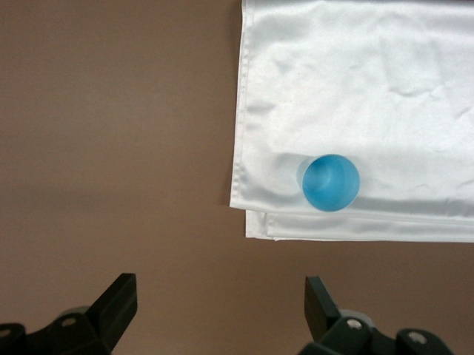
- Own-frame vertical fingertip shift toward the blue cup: Up
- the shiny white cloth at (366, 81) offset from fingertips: Right: 7.8 inches / up: 7.3 inches / forward: 11.0 inches
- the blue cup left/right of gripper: Right
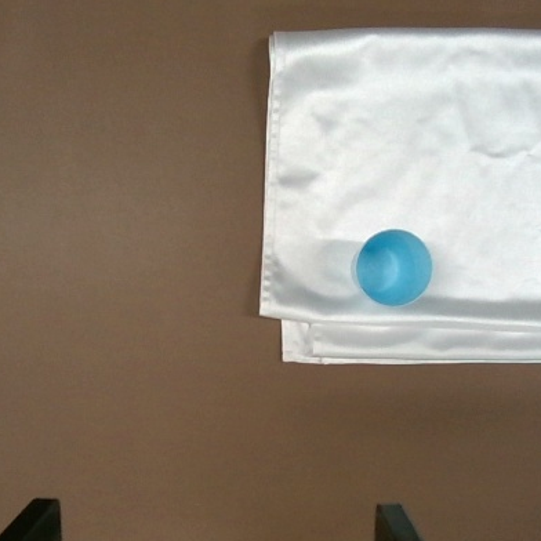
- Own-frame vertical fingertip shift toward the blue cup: Up
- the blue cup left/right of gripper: Right
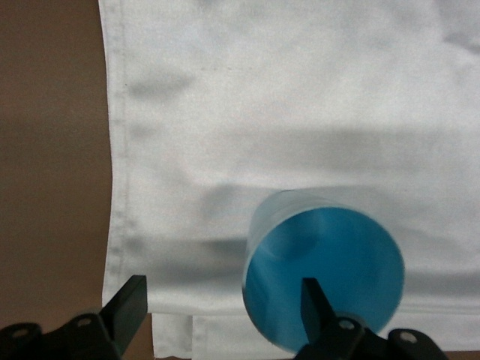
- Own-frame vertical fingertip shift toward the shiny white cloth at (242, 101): Up
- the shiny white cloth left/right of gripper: Right
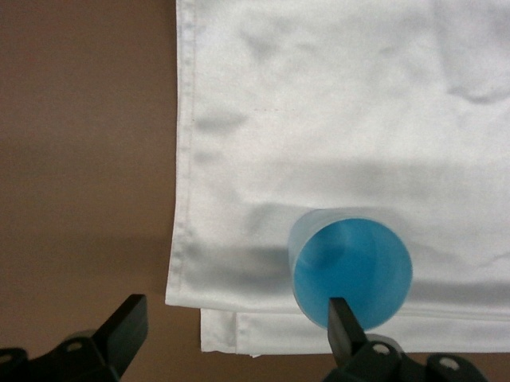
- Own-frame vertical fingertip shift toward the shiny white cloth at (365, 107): Up
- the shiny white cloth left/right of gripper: Right
